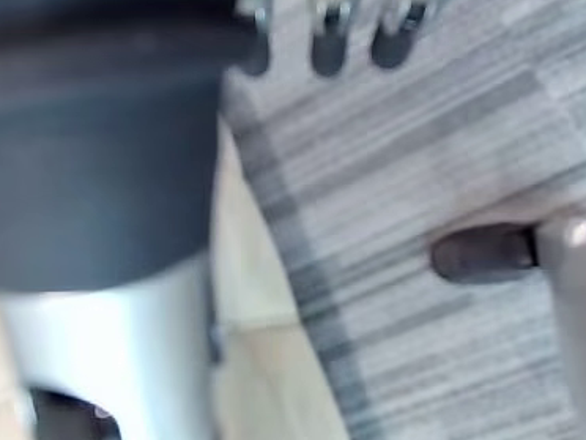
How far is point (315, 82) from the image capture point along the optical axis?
644mm

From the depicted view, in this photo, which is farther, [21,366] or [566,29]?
[566,29]

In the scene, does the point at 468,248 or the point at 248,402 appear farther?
the point at 468,248

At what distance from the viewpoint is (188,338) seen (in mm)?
63

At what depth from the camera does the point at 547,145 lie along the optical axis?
1.792 feet

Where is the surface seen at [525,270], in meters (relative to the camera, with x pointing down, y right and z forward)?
(0.052, 0.246, 0.536)

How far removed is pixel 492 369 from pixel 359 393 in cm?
14.8

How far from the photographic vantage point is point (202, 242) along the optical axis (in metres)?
0.061

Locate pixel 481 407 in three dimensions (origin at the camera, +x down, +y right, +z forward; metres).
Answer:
(0.201, 0.202, 0.554)

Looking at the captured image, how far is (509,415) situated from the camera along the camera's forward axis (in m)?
0.547

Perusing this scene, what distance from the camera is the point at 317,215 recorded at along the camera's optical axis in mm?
621

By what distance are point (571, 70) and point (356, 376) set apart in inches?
16.78

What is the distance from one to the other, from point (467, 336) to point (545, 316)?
82mm

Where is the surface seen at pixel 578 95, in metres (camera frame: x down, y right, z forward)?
(-0.138, 0.313, 0.540)

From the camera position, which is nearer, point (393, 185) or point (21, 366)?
point (21, 366)

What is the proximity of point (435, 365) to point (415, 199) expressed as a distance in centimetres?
18.9

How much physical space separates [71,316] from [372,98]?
1.967 feet

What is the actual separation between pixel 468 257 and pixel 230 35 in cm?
54.6

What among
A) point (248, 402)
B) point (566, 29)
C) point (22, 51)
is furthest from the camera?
point (566, 29)

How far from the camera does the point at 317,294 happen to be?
24.03 inches

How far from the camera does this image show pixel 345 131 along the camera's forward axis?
621mm

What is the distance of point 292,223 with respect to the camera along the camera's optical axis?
24.78 inches

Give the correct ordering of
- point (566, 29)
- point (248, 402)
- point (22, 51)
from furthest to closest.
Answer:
point (566, 29) > point (248, 402) > point (22, 51)
